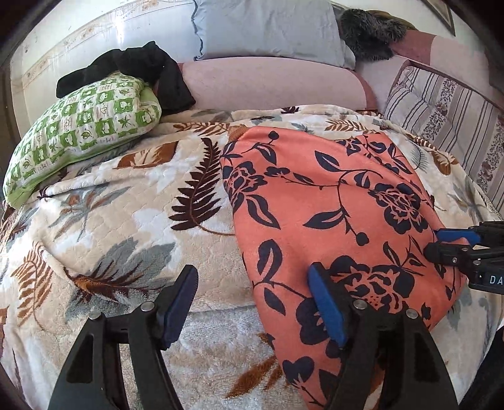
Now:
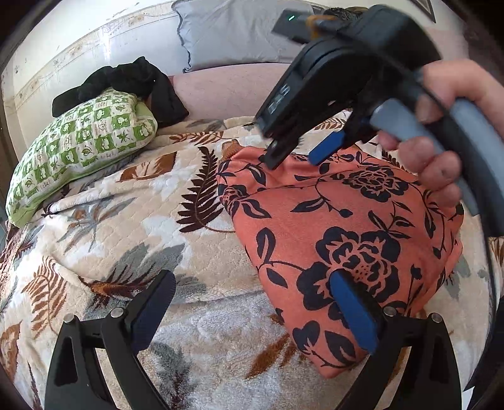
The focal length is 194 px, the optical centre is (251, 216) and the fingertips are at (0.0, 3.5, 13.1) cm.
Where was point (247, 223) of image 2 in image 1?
[249, 228]
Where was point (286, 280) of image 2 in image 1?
[285, 307]
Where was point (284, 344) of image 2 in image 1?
[271, 366]
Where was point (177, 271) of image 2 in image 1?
[163, 273]
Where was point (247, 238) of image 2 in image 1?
[247, 246]
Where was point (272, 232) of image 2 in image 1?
[278, 247]
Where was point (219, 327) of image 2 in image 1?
[202, 341]
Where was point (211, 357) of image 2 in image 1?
[191, 371]
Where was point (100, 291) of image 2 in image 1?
[82, 287]
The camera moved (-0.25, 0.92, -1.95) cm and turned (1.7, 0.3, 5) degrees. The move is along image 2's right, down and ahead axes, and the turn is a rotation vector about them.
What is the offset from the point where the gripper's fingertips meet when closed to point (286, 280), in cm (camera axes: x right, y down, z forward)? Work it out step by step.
Same point in image 1: (285, 307)
Lens distortion: too large to triangulate
Estimated depth: about 11.7 cm
Right of the camera: about 2.3 cm
Down from the camera: about 4.1 cm
Offset = (right, down, depth) - fingertips = (2.3, 4.1, 11.7) - (0.0, 3.5, 13.1) = (2.3, 0.6, -1.4) cm
If I closed now, would that point be between the fingertips? maybe
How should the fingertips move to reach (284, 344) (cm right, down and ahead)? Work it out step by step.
Same point in image 1: (271, 366)
Lens distortion: too large to triangulate
Estimated depth: about 12.0 cm
Right of the camera: about 2.5 cm
Down from the camera: about 9.5 cm
Offset = (right, down, depth) - fingertips = (2.5, 9.5, 12.0) - (0.0, 3.5, 13.1) = (2.5, 6.0, -1.1) cm
If I closed now, would that point be between the fingertips? no
